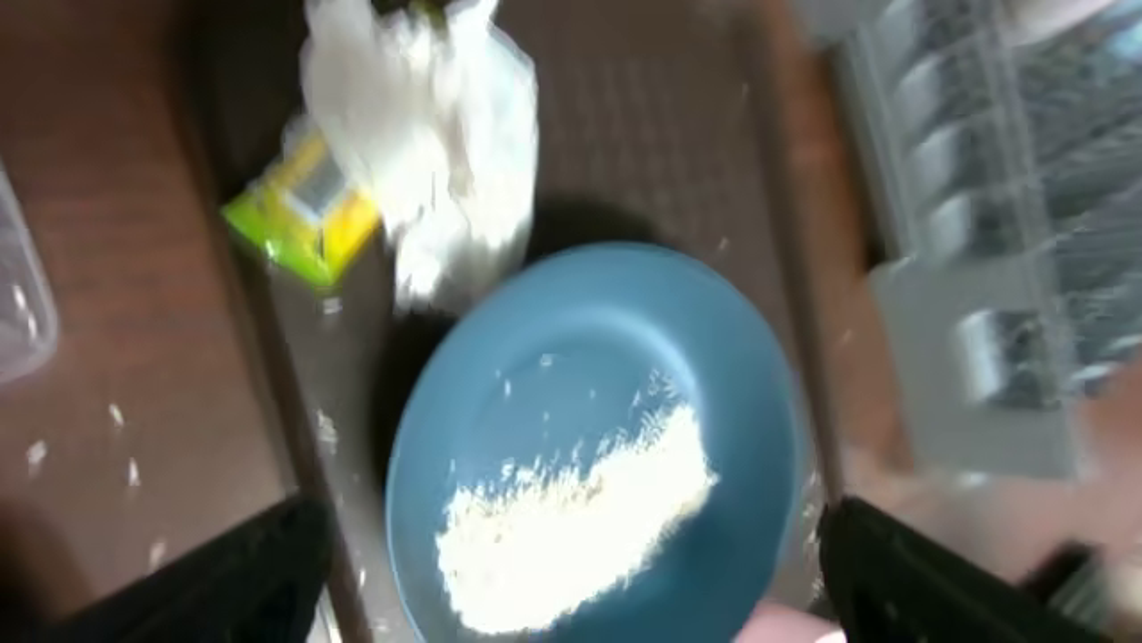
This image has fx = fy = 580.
Teleop here, how wide is the yellow-green wrapper so I can set the jaws, in cm? Roughly is fine. Tell me briefly.

Just about 4 cm.

